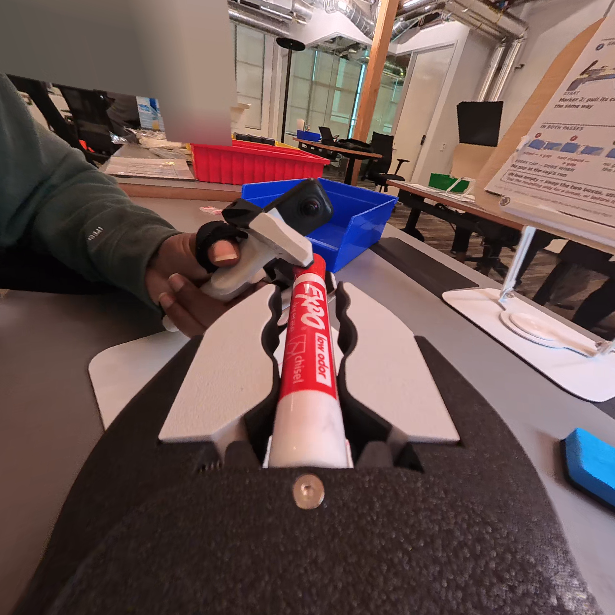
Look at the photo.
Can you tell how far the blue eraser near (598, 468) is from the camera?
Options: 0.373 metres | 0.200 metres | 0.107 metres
0.200 metres
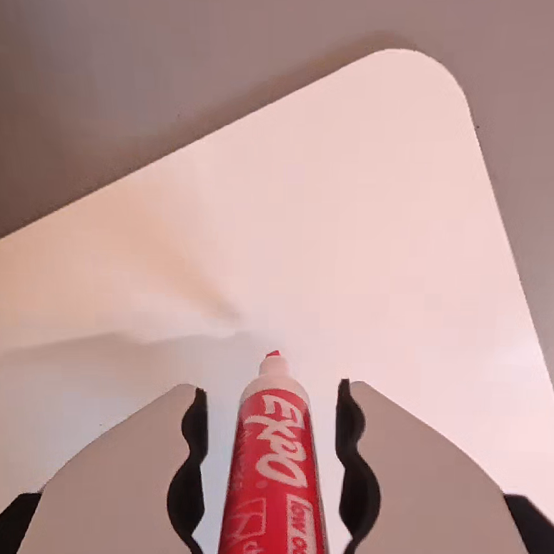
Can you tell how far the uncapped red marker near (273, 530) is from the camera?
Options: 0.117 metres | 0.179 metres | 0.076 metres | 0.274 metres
0.076 metres
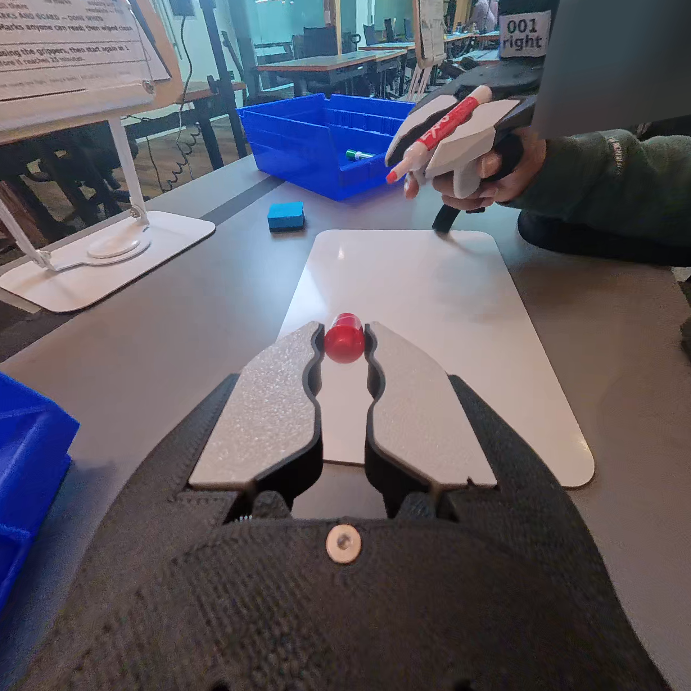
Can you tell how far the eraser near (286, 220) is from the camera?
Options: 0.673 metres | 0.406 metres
0.406 metres
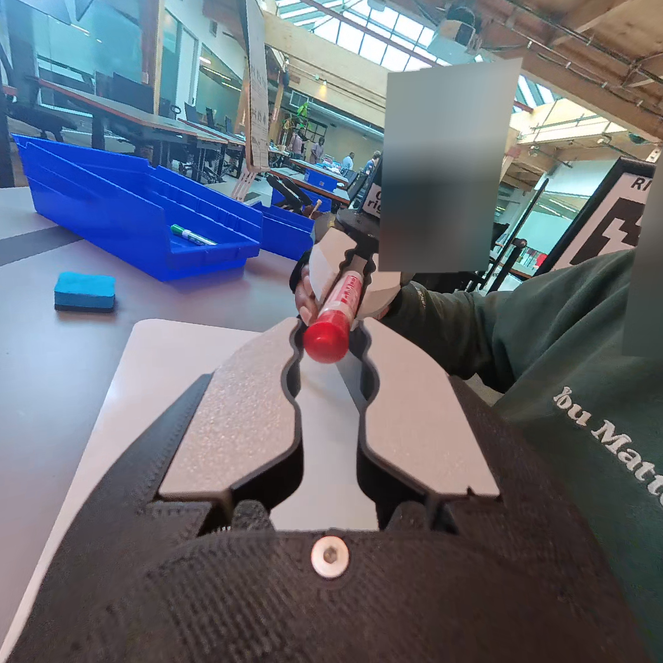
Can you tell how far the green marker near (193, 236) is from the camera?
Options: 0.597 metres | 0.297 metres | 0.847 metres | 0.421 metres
0.597 metres
